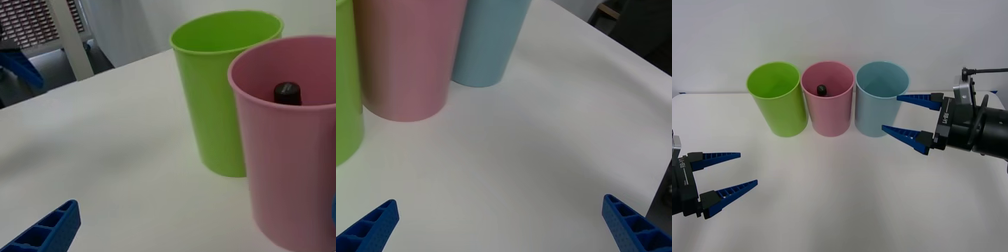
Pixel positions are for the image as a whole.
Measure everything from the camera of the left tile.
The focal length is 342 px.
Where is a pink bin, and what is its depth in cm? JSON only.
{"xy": [298, 177], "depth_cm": 35.8}
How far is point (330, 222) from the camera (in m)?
0.389
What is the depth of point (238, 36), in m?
0.558
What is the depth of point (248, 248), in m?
0.452
